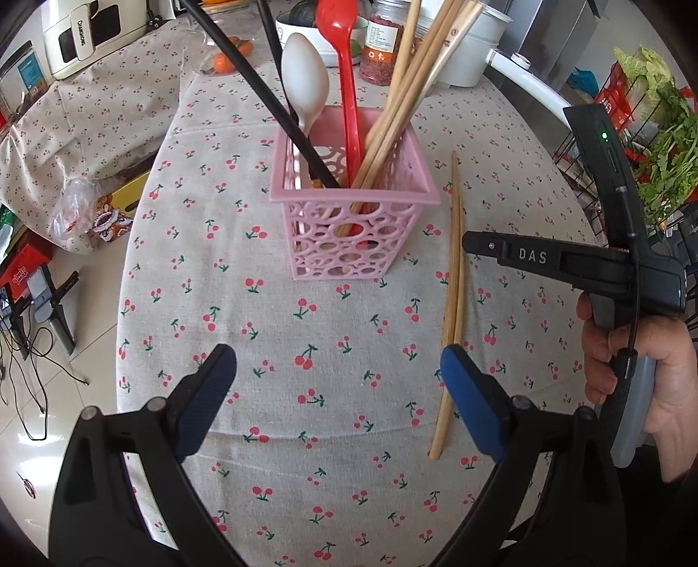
estimated depth of the point at [189, 165]	8.9 inches
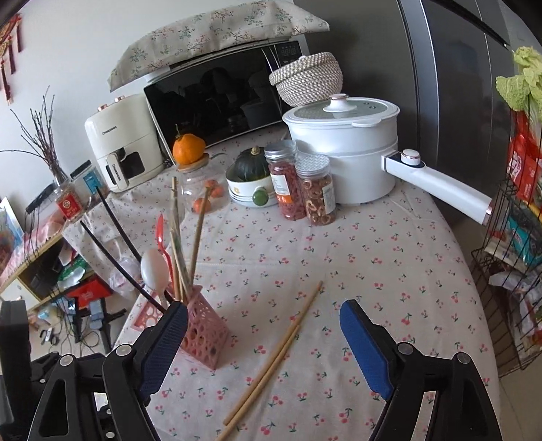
estimated depth of the point at [354, 365]	8.2 inches
